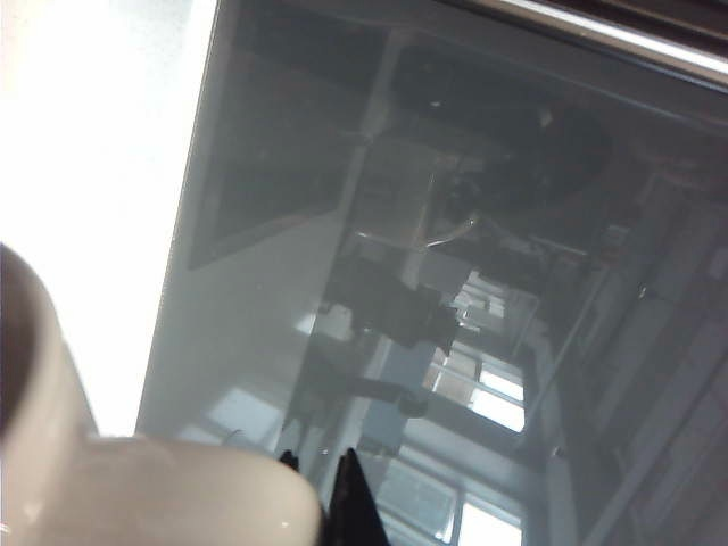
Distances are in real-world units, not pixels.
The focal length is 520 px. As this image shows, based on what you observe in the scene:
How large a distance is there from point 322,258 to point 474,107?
0.119 meters

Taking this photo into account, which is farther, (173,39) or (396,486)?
(396,486)

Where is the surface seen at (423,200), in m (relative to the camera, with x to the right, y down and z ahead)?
(0.029, -0.038, 0.277)

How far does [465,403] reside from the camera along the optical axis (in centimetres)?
31.1

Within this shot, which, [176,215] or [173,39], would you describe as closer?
[173,39]

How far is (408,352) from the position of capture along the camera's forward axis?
310mm

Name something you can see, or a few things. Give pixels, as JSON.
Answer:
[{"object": "mug", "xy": [149, 490]}]

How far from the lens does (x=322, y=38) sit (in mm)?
264

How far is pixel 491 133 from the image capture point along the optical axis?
257mm

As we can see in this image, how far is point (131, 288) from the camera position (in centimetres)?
31.2

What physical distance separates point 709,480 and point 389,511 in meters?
0.191

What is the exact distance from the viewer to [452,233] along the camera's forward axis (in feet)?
0.914

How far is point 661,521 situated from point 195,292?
311 millimetres

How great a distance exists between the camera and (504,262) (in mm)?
276

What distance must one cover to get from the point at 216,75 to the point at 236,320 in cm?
14.7

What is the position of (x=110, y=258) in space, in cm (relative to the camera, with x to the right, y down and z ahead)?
(-15.5, -0.8, 31.0)

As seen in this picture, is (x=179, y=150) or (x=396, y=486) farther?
(x=396, y=486)

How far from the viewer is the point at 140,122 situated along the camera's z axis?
281 millimetres
